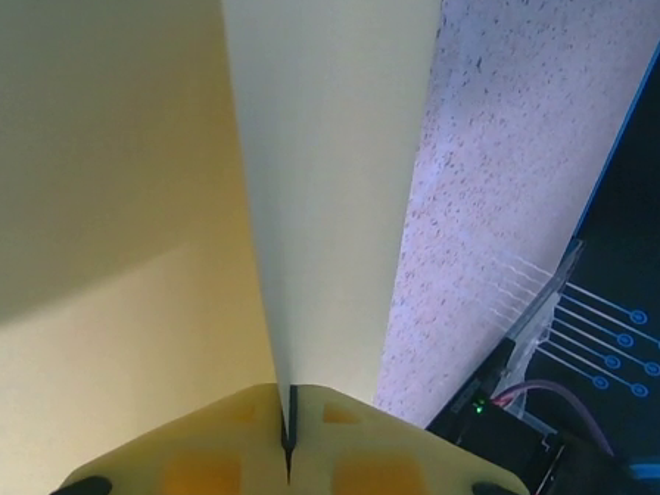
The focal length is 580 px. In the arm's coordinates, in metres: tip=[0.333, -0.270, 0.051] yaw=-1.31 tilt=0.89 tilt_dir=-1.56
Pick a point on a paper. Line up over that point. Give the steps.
Paper: at (95, 308)
Spot straight below the gripper: (133, 294)
Gap right in the image ≈ -0.007 m
Gap up in the image ≈ 0.003 m
Image right, in the arm's axes = (cos(yaw), sin(yaw)) = (cos(-1.31), sin(-1.31)) = (0.258, -0.966)
Image up, in the arm's axes = (-sin(yaw), cos(yaw)) = (0.966, 0.258)
Move = gap right * image right + gap up * image up = -0.007 * (0.258, -0.966) + 0.003 * (0.966, 0.258) = (0.001, 0.008) m
New position = tip + move = (0.333, -0.270) + (0.001, 0.008) = (0.334, -0.262) m
Length of the move = sqrt(0.001^2 + 0.008^2) = 0.008 m
Lined up already (within 0.02 m)? 0.008 < 0.02, so yes
